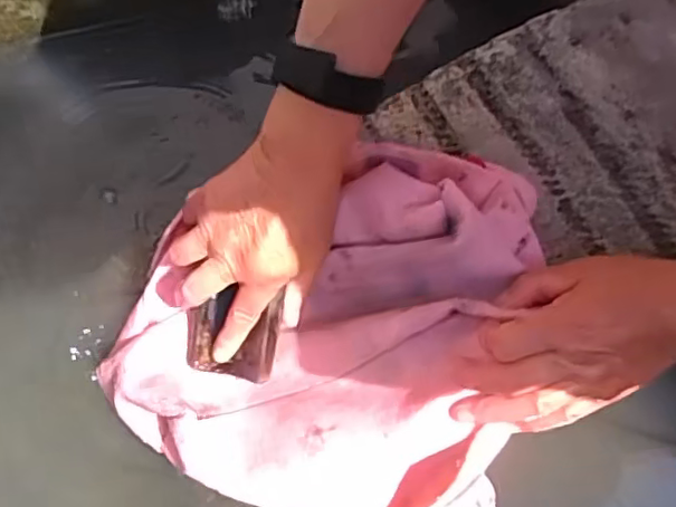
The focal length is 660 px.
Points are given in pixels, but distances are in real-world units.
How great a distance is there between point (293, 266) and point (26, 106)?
1.031 ft

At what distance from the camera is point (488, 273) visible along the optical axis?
17.95 inches

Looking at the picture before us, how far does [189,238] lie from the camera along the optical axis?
0.444m

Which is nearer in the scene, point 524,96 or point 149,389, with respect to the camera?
point 149,389

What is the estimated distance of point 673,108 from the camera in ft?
1.588

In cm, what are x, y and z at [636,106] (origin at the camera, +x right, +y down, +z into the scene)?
(19.4, -9.3, 48.3)

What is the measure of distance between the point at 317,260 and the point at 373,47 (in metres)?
0.134

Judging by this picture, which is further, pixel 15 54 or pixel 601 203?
pixel 15 54

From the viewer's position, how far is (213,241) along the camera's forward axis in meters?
0.433

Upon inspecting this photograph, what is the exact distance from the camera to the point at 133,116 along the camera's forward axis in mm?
580

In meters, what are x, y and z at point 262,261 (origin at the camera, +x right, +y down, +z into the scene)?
(-0.051, 0.007, 0.429)

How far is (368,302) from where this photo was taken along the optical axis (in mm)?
484

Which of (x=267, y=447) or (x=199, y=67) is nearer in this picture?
(x=267, y=447)

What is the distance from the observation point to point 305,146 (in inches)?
15.70

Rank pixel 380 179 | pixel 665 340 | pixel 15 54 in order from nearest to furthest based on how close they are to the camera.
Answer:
pixel 665 340, pixel 380 179, pixel 15 54

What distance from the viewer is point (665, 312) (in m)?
0.401

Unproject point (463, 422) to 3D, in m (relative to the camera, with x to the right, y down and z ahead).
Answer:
(0.079, 0.111, 0.425)

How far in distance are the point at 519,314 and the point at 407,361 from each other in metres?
0.080

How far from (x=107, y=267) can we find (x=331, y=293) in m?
0.191

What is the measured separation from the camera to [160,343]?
1.560 ft

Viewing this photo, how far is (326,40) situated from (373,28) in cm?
2.5

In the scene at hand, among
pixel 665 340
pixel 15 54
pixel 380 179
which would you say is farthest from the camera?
pixel 15 54

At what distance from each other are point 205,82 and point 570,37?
11.78 inches
